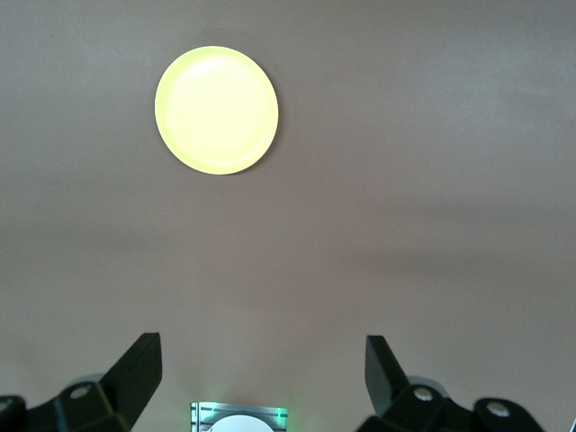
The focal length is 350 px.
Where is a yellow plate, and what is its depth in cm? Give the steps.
Location: (217, 110)
Edge pixels: (216, 46), (216, 174)
Apparent size = 174 - 46 = 128 px
Physical size ≈ 18.6 cm
Distance = focal length · physical size / apparent size = 350 · 18.6 / 128 = 50.9 cm
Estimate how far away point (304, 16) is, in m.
0.496
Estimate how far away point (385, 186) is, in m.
0.562
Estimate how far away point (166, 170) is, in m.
0.561
